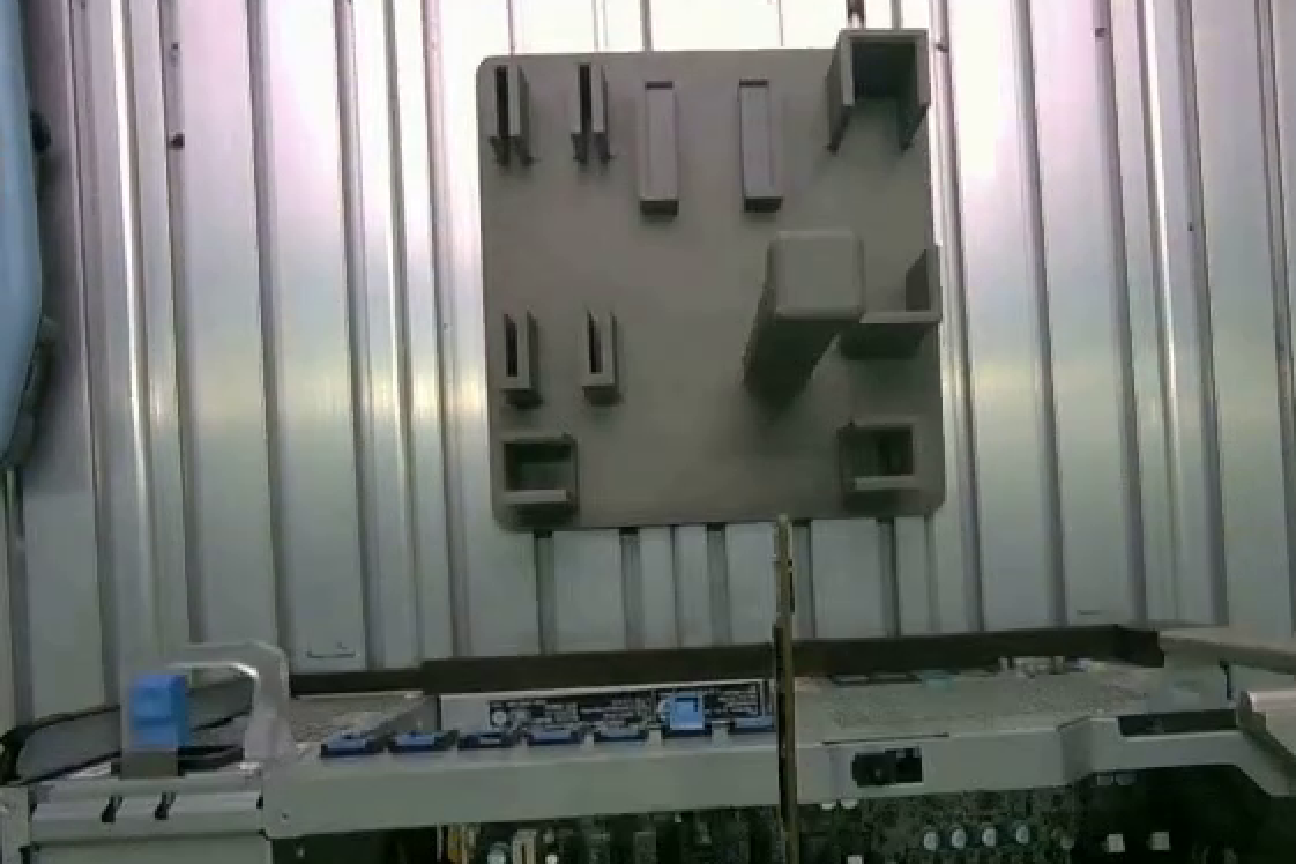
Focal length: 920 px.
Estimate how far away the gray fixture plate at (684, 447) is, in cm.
42.4
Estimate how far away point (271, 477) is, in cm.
41.5
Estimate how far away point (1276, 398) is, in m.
0.435
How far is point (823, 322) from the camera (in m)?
0.287
